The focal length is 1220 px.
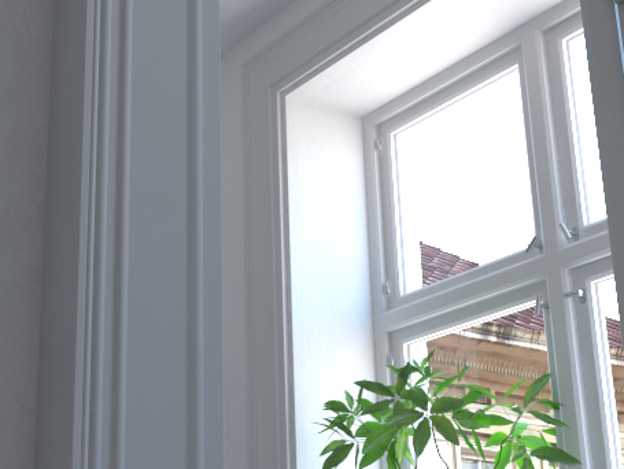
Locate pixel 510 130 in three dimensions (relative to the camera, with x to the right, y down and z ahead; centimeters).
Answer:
(53, -28, 338)

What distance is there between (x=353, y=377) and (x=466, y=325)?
363mm

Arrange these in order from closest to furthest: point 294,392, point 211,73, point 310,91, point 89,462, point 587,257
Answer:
point 89,462 → point 211,73 → point 587,257 → point 294,392 → point 310,91

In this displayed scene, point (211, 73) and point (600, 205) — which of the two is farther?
point (600, 205)

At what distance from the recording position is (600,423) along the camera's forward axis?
9.61 feet

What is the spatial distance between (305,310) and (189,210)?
2.72m

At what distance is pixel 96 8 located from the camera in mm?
752

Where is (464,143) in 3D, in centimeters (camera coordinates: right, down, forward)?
(43, -26, 352)

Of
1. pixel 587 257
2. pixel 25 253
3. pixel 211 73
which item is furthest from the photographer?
pixel 587 257

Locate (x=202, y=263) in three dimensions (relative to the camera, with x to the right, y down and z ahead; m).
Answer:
(-0.07, 0.02, 0.75)

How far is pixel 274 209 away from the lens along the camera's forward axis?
11.7ft

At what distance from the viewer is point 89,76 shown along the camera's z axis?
734 millimetres

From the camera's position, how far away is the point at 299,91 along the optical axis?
364 centimetres

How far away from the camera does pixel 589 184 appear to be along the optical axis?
3123 mm

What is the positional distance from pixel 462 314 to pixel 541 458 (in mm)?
547

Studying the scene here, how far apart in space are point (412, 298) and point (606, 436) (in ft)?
2.60

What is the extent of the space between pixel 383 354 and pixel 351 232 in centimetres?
38

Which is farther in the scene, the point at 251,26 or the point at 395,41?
the point at 251,26

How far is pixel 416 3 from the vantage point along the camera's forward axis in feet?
10.6

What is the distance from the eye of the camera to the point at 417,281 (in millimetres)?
3571

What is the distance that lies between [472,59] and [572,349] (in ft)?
3.00

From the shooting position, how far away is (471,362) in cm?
334

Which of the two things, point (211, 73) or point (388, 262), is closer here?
point (211, 73)
